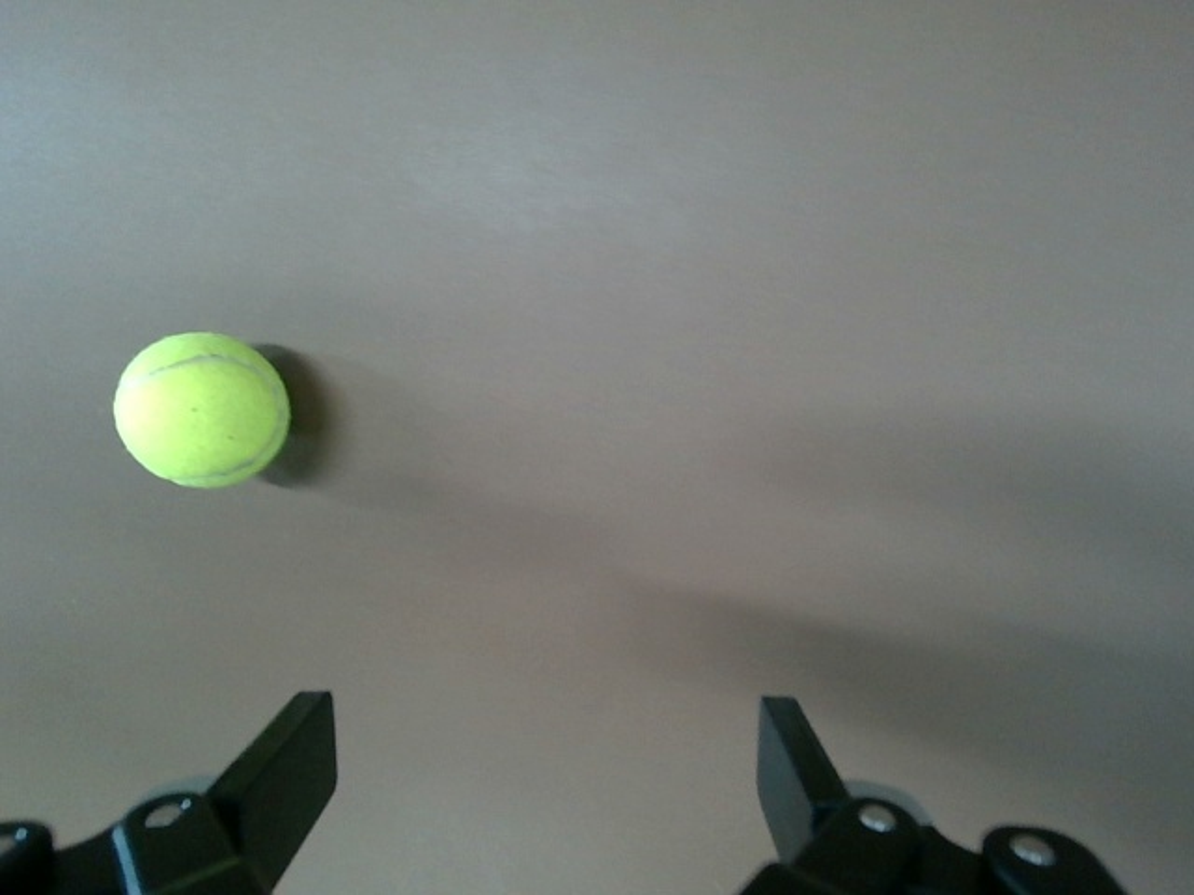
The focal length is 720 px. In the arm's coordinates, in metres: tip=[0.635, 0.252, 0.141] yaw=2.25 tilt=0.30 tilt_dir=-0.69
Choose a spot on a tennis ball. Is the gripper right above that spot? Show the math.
Tennis ball: pixel (200, 409)
Spot straight below the gripper: (670, 537)
Offset right in the image ≈ -0.179 m
Offset up in the image ≈ 0.055 m
Image right, in the arm's axes = (cos(yaw), sin(yaw)) = (cos(2.25), sin(2.25)) = (-0.628, 0.778)
Image up, in the arm's axes = (-sin(yaw), cos(yaw)) = (-0.778, -0.628)
Move = offset right · image right + offset up · image up = -0.179 · (-0.628, 0.778) + 0.055 · (-0.778, -0.628) = (0.070, -0.174) m
Target = tip + move = (0.635, 0.252) + (0.070, -0.174) = (0.705, 0.078) m
Length of the move = √(0.070² + (-0.174)²) = 0.188 m
Lined up (within 0.02 m)? 0.188 ≥ 0.02, so no
